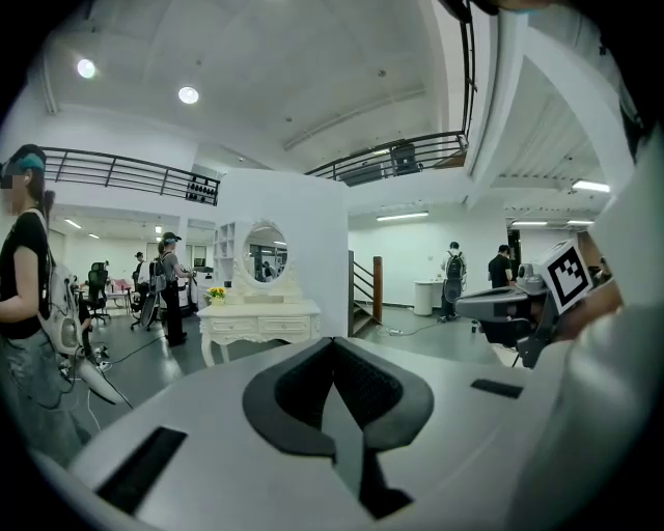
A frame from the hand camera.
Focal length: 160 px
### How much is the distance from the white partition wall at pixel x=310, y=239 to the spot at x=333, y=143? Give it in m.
approximately 5.67m

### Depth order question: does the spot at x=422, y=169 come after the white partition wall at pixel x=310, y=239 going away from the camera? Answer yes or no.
yes

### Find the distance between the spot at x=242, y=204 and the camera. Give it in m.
approximately 2.57m

